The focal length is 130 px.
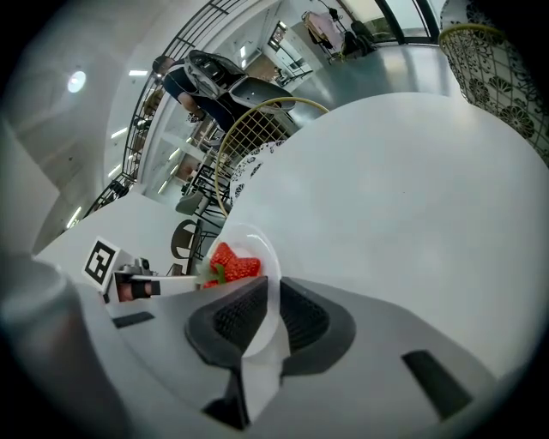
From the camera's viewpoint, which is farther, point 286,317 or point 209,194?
point 209,194

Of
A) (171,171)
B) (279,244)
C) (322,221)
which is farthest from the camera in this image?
(171,171)

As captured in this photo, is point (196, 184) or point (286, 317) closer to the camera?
point (286, 317)

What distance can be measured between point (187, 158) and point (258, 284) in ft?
18.385

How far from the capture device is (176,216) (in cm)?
291.0

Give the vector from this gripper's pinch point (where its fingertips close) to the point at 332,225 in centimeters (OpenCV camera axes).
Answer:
(7.7, -4.3, 4.0)

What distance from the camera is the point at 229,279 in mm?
130

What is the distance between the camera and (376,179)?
12.4 centimetres

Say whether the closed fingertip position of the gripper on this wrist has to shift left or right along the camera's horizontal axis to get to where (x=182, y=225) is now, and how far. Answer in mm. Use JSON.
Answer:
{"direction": "left", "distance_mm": 1356}

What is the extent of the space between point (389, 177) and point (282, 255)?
168mm

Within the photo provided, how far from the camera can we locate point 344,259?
0.397ft

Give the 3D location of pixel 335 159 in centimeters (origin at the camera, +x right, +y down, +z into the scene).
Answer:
(9.5, -8.8, 17.7)

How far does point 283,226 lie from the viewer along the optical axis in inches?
7.96

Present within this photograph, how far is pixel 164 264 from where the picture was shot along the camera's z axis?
200.3 centimetres

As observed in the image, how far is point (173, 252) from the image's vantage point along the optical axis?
4.954 feet

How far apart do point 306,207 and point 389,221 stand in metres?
0.107

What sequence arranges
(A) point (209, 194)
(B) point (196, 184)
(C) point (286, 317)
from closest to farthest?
(C) point (286, 317), (A) point (209, 194), (B) point (196, 184)

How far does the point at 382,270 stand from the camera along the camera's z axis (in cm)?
9.2

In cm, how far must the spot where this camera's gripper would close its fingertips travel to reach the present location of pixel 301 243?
7.6

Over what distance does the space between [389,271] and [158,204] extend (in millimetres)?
4095

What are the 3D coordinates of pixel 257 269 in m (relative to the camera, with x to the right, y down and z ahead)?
(-0.017, 0.055, 0.130)

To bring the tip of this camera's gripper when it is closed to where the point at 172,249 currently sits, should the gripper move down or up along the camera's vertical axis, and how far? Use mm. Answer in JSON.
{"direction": "down", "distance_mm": 410}

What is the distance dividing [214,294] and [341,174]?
192 millimetres

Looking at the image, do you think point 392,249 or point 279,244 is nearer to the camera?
point 392,249

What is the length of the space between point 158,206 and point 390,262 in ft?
13.297

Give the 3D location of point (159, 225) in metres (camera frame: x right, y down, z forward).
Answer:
(-2.632, 0.209, 2.411)

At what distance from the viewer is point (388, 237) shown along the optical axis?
0.098 meters
